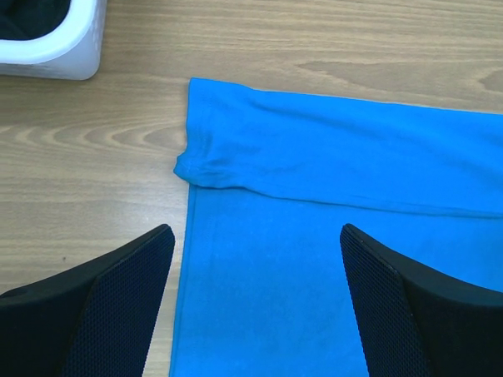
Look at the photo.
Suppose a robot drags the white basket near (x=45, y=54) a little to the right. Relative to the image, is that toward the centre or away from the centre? toward the centre
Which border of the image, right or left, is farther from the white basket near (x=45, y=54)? right
